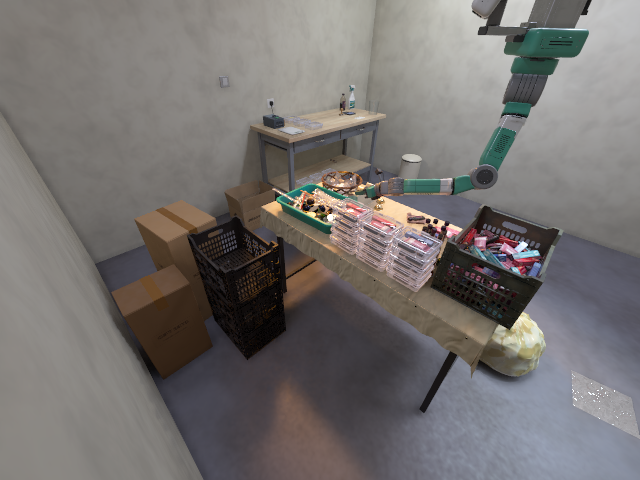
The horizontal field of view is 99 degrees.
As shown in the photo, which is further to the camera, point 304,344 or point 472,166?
point 472,166

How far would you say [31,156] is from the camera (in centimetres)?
177.0

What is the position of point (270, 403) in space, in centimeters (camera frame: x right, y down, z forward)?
(-26.2, 86.7, 145.1)

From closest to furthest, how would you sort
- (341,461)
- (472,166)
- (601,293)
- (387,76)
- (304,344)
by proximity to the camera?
(341,461), (304,344), (601,293), (472,166), (387,76)

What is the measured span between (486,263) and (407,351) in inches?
38.94

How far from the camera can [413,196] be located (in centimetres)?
341.6

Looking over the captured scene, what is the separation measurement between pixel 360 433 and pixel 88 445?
1359mm

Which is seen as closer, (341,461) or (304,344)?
(341,461)

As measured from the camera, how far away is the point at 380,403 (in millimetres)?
1462

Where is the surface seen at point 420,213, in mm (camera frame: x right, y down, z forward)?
(596, -157, 1623)

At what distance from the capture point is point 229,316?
1.531 metres

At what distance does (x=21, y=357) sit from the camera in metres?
0.261

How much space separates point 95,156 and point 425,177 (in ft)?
11.429

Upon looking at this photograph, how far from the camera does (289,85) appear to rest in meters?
2.876

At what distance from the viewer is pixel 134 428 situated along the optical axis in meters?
0.528

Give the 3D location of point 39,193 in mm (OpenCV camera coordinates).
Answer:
(-1230, -204, 1200)

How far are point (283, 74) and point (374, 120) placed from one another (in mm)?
1107

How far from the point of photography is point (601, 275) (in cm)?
231.0

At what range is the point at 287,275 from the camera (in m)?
2.028

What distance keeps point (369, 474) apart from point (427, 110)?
11.486 feet

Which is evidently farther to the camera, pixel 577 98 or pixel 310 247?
pixel 577 98

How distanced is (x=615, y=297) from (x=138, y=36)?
398.8cm

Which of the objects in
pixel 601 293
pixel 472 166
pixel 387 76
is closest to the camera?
pixel 601 293
